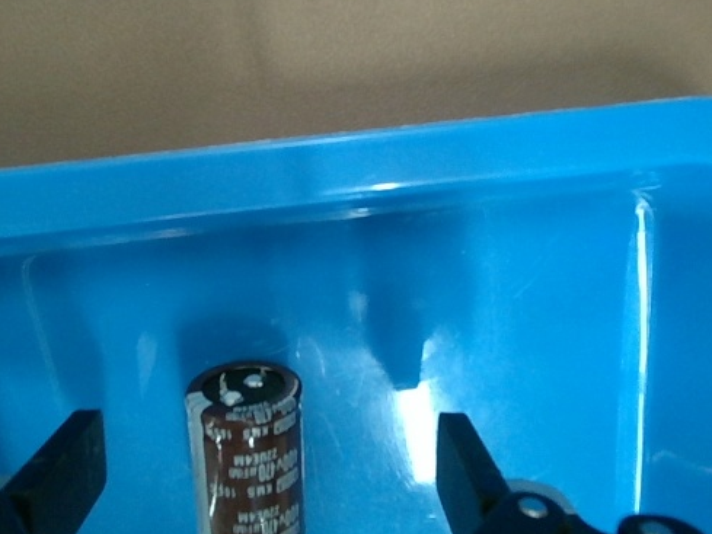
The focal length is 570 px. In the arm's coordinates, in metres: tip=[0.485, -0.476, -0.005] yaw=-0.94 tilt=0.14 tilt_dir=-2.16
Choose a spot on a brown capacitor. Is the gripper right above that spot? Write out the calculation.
Brown capacitor: pixel (249, 460)
Where the gripper would land: (270, 445)
Error right in the picture ≈ -0.004 m
Error up in the picture ≈ 0.014 m (measured in the arm's xy plane; from this camera angle, the point appears below the landing spot)
Picture right, in the arm's axes = (cos(yaw), sin(yaw)) = (cos(-0.94), sin(-0.94)) = (0.590, -0.808)
Picture up, in the arm's axes = (-sin(yaw), cos(yaw)) = (0.808, 0.590)
Move = error right × picture right + error up × picture up = -0.004 × (0.590, -0.808) + 0.014 × (0.808, 0.590) = (0.009, 0.011) m
Goal = tip + move = (0.485, -0.476) + (0.009, 0.011) = (0.494, -0.465) m
Distance to move = √(0.009² + 0.011²) = 0.014 m
Lined up (within 0.02 m)? 0.014 < 0.02, so yes
